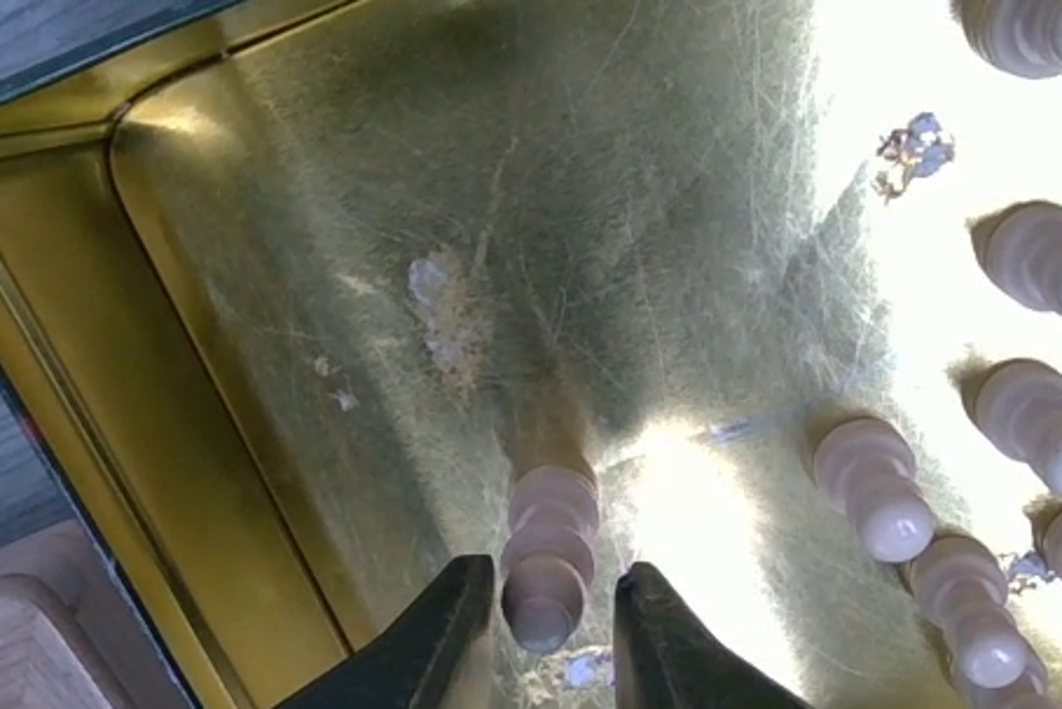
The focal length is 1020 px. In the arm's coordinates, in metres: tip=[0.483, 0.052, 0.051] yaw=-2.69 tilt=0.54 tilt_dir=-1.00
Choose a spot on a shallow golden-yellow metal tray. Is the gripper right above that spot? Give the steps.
Shallow golden-yellow metal tray: at (438, 225)
Spot straight below the gripper: (547, 584)
Gap right in the picture ≈ -0.020 m
Gap up in the picture ≈ 0.049 m
Picture right, in the arm's axes = (cos(yaw), sin(yaw)) = (cos(-2.69), sin(-2.69)) = (-0.900, -0.436)
Picture up, in the arm's axes = (-sin(yaw), cos(yaw)) = (0.436, -0.900)
Move = gap right * picture right + gap up * picture up = -0.020 * (-0.900, -0.436) + 0.049 * (0.436, -0.900) = (0.039, -0.035) m
Target = tip + move = (0.483, 0.052) + (0.039, -0.035) = (0.522, 0.017) m
Length of the move = sqrt(0.039^2 + (-0.035)^2) = 0.052 m
Lined up (within 0.02 m)? 0.052 >= 0.02, so no
